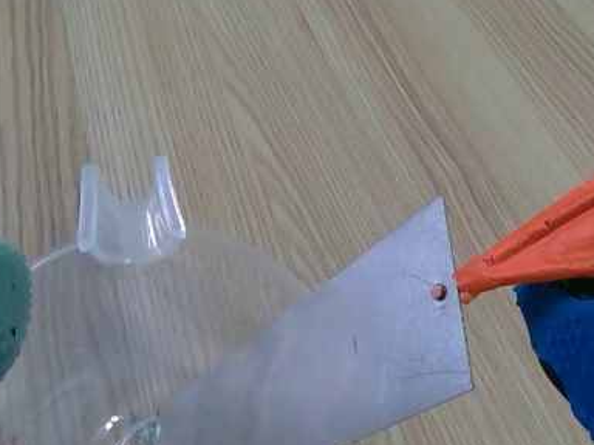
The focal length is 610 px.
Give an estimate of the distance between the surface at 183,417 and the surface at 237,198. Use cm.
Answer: 12.2cm.
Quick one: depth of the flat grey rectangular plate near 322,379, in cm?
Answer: 13.1cm.
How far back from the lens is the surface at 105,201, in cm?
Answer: 18.8cm.
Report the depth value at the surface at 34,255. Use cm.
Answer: 26.4cm.
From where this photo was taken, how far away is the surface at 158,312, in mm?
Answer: 253mm.
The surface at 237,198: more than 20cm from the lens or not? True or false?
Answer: True.
